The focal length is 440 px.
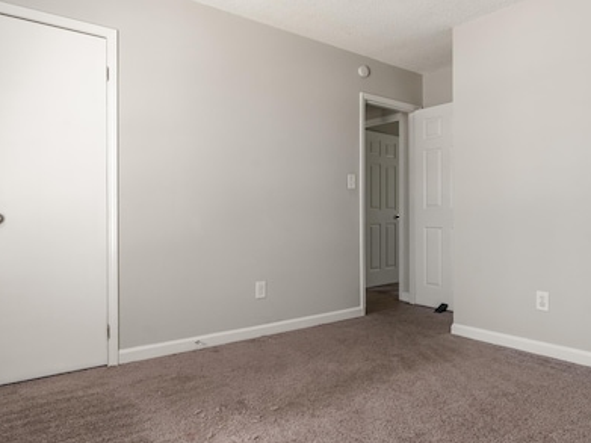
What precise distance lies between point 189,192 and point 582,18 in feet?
9.07

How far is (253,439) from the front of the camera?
1826 millimetres

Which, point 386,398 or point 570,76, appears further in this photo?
point 570,76

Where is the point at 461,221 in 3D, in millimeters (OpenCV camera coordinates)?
(1296, -1, 3264)

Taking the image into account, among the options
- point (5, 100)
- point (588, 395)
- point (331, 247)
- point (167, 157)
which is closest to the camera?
point (588, 395)

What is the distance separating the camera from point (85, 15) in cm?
275

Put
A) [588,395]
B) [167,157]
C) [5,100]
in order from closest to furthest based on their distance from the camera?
[588,395], [5,100], [167,157]

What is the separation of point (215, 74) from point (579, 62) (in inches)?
95.4

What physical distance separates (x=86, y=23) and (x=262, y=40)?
119 centimetres

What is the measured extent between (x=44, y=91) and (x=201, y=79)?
0.94 m

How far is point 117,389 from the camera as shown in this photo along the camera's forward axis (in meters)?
2.45

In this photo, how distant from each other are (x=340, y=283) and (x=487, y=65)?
2113 mm

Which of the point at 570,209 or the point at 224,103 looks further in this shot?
the point at 224,103

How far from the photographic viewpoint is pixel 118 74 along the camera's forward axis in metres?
2.85

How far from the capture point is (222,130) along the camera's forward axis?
323cm

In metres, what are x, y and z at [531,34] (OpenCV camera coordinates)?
(1.60, -1.27, 2.77)

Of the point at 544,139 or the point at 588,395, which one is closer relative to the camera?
the point at 588,395

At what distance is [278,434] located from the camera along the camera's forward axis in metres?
1.85

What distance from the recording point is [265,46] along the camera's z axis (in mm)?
3406

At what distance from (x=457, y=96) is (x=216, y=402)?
8.87 ft

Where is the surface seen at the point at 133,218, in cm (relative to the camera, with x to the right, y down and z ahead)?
(-100, -2, 290)

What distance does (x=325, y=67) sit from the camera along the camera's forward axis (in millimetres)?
3725

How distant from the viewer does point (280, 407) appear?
6.94ft
